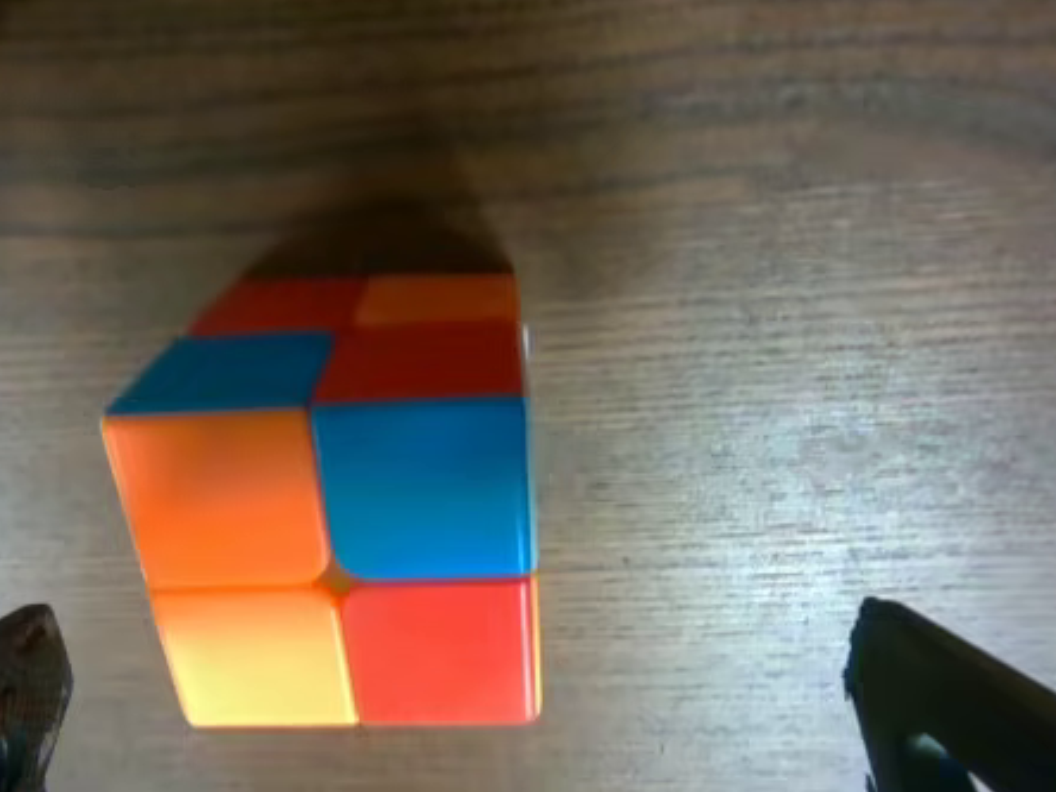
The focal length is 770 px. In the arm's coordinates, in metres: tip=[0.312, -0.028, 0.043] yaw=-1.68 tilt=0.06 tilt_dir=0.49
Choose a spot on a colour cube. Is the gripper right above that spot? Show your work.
Colour cube: at (315, 431)
Spot straight below the gripper: (437, 629)
Error right in the picture ≈ -0.014 m
Error up in the picture ≈ 0.028 m
Picture right, in the arm's axes = (cos(yaw), sin(yaw)) = (cos(-1.68), sin(-1.68)) = (-0.109, -0.994)
Picture up, in the arm's axes = (-sin(yaw), cos(yaw)) = (0.994, -0.109)
Move = error right × picture right + error up × picture up = -0.014 × (-0.109, -0.994) + 0.028 × (0.994, -0.109) = (0.029, 0.011) m
Target = tip + move = (0.312, -0.028) + (0.029, 0.011) = (0.341, -0.017) m
Length of the move = √(0.029² + 0.011²) = 0.031 m
Lined up (within 0.02 m)? 0.031 ≥ 0.02, so no
